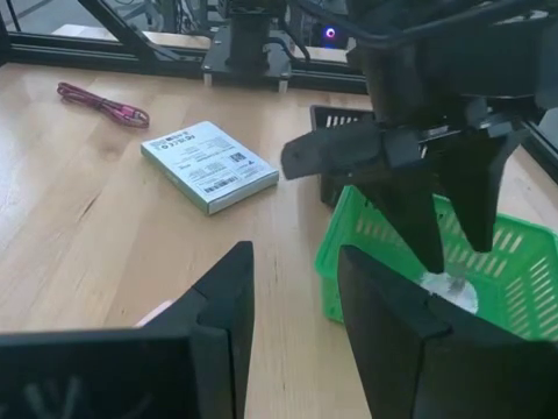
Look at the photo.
Operator: What distance separates pixel (x=121, y=239) from the camera? Roughly is fine.
Robot: It's roughly 30 cm from the lens.
Operator: Range to pixel (x=260, y=215)? Roughly is fine.
Robot: Looks like 34 cm.
Operator: the depth at pixel (x=200, y=319)? Roughly is fine.
Robot: It's about 6 cm away.
Operator: Pixel (x=460, y=338) and pixel (x=170, y=203): which one is nearer to the camera?
Robot: Pixel (x=460, y=338).
